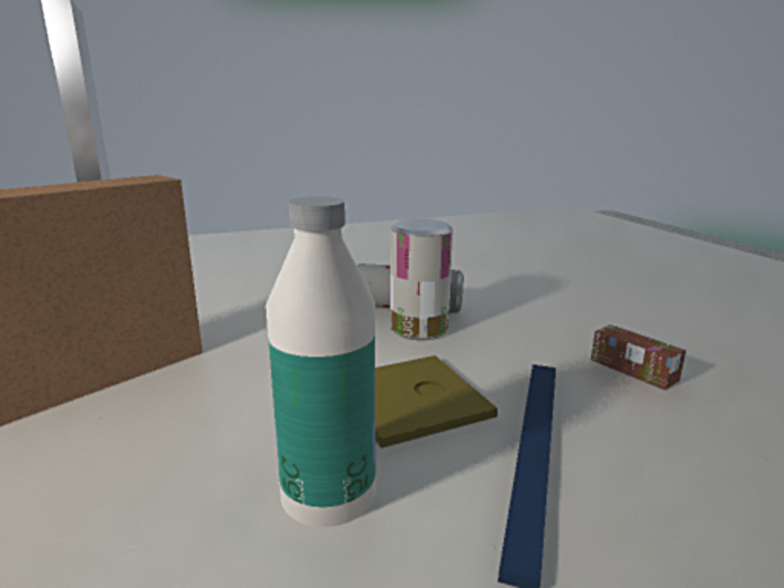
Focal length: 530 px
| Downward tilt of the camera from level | 20° |
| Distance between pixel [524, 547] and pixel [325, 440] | 5.0 inches |
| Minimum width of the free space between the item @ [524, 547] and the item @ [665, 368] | 2.2 inches |
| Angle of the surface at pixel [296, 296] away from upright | 26° |
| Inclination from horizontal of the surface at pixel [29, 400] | 90° |
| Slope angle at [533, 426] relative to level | 0° |
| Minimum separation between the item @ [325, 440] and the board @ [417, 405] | 1.1 inches |
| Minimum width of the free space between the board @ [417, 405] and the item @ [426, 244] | 1.9 inches |
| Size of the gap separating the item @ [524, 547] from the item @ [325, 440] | 3.3 inches |
